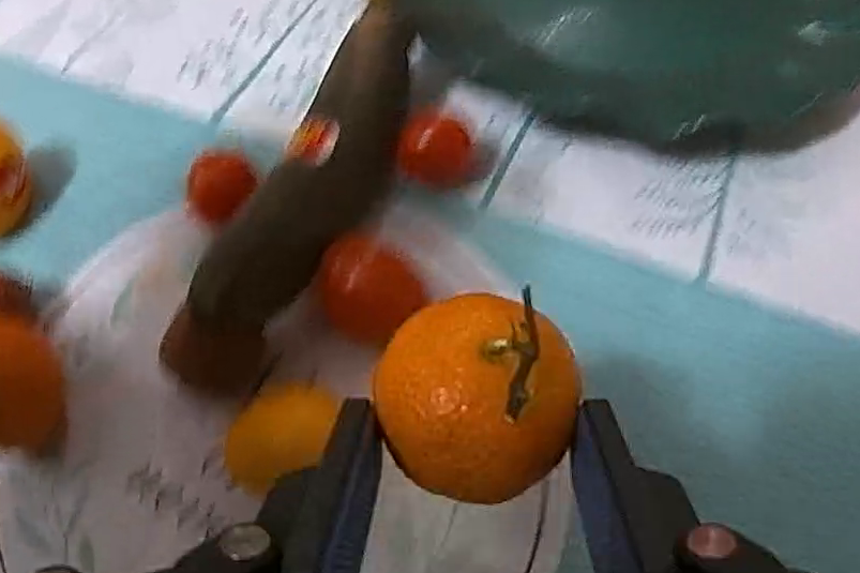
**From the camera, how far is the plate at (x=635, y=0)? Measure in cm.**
28.5 centimetres.

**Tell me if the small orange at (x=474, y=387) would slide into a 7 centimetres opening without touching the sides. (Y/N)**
Y.

